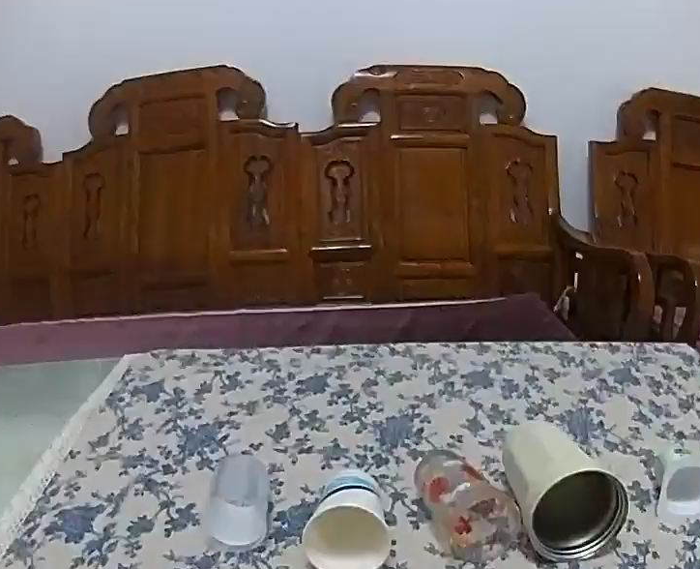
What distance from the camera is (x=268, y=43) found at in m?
1.581

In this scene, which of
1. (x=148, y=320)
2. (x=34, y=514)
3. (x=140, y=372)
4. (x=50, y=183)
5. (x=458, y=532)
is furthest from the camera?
(x=50, y=183)

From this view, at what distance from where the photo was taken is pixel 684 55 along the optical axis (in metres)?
1.533

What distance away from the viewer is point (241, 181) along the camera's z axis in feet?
5.265

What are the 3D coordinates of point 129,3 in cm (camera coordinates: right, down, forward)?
(-65.0, -86.5, 155.2)

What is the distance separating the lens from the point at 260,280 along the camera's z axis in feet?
5.246

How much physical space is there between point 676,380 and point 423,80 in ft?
3.551

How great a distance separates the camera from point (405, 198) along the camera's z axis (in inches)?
62.78

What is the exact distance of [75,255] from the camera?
1.617 meters

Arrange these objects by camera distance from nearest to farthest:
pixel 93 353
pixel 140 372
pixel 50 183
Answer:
pixel 140 372 → pixel 93 353 → pixel 50 183

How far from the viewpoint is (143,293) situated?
63.38 inches

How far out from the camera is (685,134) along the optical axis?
155.0 centimetres

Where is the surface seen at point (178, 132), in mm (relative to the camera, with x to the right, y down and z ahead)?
(-478, -443, 1599)

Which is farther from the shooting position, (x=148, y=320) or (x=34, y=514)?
(x=148, y=320)

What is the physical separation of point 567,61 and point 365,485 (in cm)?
148.4

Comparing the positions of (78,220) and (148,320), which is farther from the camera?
(78,220)

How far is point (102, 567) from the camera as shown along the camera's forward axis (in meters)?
0.452

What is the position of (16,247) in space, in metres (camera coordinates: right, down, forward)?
(-1.011, -0.161, 1.622)

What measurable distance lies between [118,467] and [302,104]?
122.9cm

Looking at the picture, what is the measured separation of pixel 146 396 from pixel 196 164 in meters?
0.956

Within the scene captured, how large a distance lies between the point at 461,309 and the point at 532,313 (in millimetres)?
177

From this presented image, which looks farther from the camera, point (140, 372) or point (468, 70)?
point (468, 70)

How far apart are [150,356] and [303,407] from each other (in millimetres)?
339
